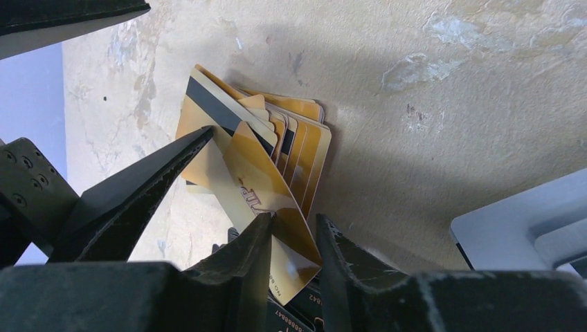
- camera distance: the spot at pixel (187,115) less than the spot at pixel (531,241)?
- no
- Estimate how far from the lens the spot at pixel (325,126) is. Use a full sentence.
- The spot at pixel (325,126) has a depth from the camera of 14.7 cm.
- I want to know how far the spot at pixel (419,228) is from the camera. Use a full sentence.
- In this image, the depth of the spot at pixel (419,228) is roughly 13.1 cm.
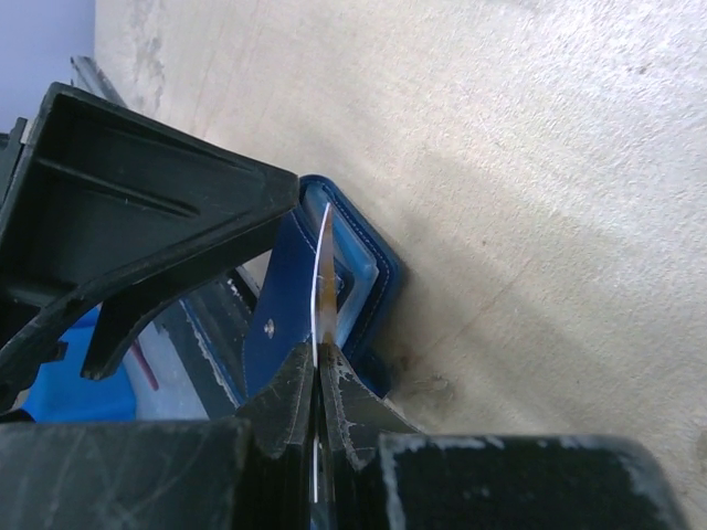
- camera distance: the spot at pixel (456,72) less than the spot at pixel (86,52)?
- yes
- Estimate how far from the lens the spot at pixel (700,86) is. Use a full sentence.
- The spot at pixel (700,86) has a depth from the camera of 11.3 cm.
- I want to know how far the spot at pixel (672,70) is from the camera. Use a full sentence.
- In this image, the depth of the spot at pixel (672,70) is roughly 11.7 cm.
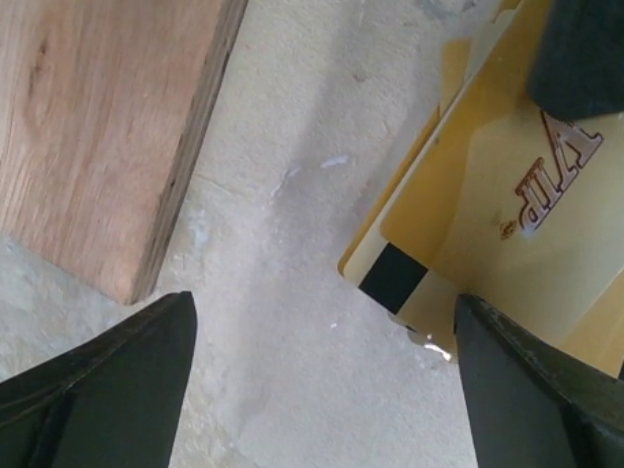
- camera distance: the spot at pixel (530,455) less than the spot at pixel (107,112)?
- yes
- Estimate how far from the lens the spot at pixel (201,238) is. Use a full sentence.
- The spot at pixel (201,238) has a depth from the camera of 20.7 cm.
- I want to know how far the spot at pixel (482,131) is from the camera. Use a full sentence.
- In this image, the depth of the spot at pixel (482,131) is roughly 13.7 cm.
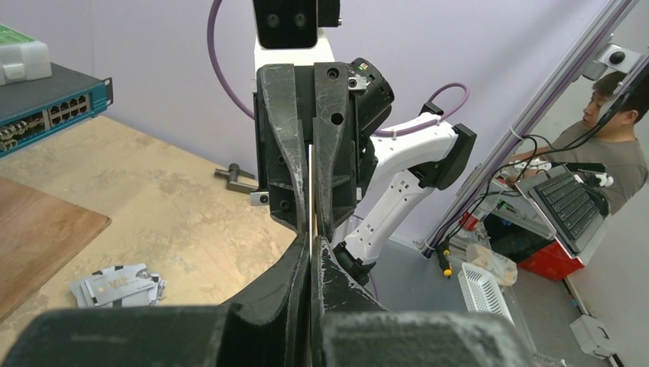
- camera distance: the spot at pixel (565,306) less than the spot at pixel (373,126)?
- no
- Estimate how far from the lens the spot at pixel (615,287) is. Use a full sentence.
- The spot at pixel (615,287) has a depth from the camera of 235.1 cm.
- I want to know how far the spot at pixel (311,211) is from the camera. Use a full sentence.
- In this image, the depth of the spot at pixel (311,211) is roughly 15.4 cm.
